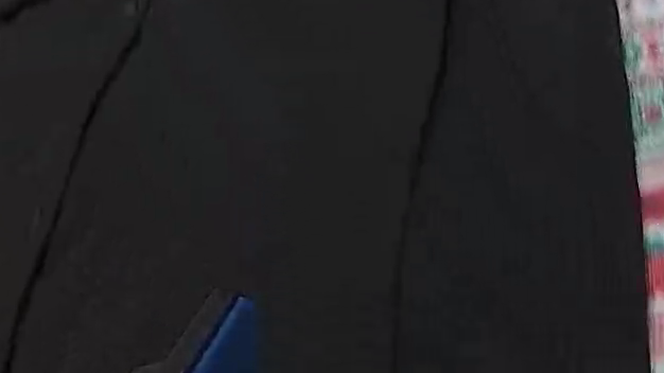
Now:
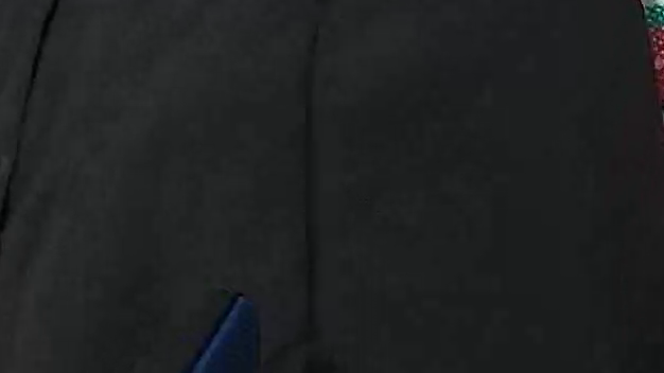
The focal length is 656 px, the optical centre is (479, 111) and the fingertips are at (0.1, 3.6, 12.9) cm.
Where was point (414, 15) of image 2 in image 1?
[484, 212]
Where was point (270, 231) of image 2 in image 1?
[350, 344]
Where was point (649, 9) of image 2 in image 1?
[644, 241]
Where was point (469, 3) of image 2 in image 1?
[527, 208]
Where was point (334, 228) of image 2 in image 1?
[411, 353]
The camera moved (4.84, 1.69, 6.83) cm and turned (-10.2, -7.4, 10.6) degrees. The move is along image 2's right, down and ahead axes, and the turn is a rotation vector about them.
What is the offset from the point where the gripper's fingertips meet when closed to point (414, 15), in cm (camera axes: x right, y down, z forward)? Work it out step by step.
In image 1: (484, 212)
Lens distortion: small
Without the rotation = (484, 212) rotated by (10.2, 7.4, -10.6) degrees = (576, 85)
Parallax in x = 576 - 414 = 162 px
Pixels from centre = 576 - 479 = 97 px
Depth = (focal length * move right - pixels from centre * move ahead) / parallax = (656 * 4.84 - 97 * 6.83) / 162 = (3175.04 - 662.51) / 162 = 2512.53 / 162 = 15.5 cm
Right of the camera = (x - centre x) * depth / focal length = (414 - 479) * 15.5 / 656 = -1.5 cm
Down from the camera = (y - centre y) * depth / focal length = (15 - 111) * 15.5 / 656 = -2.3 cm
From the fingertips = (right, down, depth) - fingertips = (-1.5, -2.3, 15.5) - (0.1, 3.6, 12.9) = (-1.6, -5.9, 2.6) cm
Between the fingers? no
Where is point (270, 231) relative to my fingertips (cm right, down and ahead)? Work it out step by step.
In image 1: (350, 344)
Lens distortion: noticeable, but triangulation still works here
Without the rotation = (350, 344) rotated by (10.2, 7.4, -10.6) degrees = (472, 228)
Parallax in x = 472 - 270 = 202 px
Pixels from centre = 472 - 479 = -7 px
Depth = (focal length * move right - pixels from centre * move ahead) / parallax = (656 * 4.84 - (-7) * 6.83) / 202 = (3175.04 - (-47.81)) / 202 = 3222.85 / 202 = 16.0 cm
Right of the camera ~ -5.3 cm
Down from the camera ~ 3.1 cm
From the fingertips = (right, down, depth) - fingertips = (-5.3, 3.1, 16.0) - (0.1, 3.6, 12.9) = (-5.4, -0.5, 3.1) cm
Between the fingers? no
